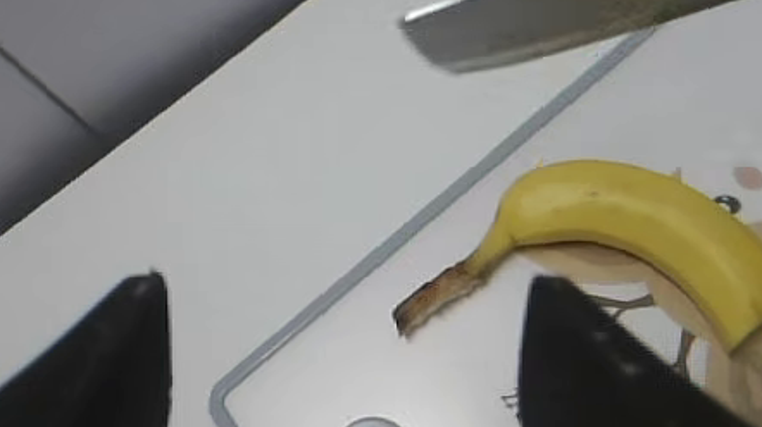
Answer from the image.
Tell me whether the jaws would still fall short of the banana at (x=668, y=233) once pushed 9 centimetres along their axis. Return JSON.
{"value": true}
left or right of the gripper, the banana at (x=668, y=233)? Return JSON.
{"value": "right"}
